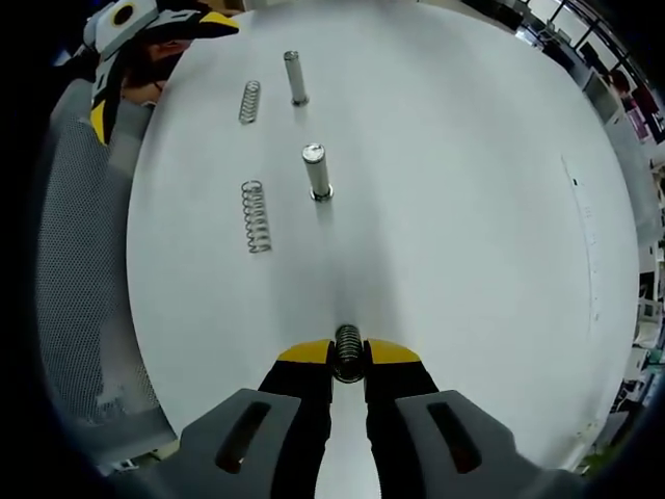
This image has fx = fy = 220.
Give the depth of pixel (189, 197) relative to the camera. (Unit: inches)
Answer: 6.2 inches
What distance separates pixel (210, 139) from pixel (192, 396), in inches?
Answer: 9.5 inches
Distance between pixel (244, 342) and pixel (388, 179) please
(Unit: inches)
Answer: 6.4 inches
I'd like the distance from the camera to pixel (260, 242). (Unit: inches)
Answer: 6.0 inches
